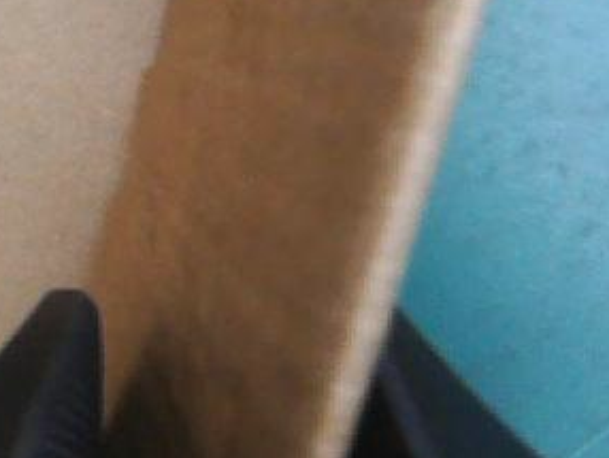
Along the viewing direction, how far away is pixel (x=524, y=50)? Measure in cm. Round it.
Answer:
18 centimetres
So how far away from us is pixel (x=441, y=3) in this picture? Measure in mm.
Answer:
76 millimetres
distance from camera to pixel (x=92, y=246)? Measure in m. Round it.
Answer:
0.18 metres
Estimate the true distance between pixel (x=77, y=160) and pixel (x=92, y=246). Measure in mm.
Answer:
15 millimetres
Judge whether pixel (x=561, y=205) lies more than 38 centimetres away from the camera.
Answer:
No
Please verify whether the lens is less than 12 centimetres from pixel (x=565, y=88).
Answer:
No
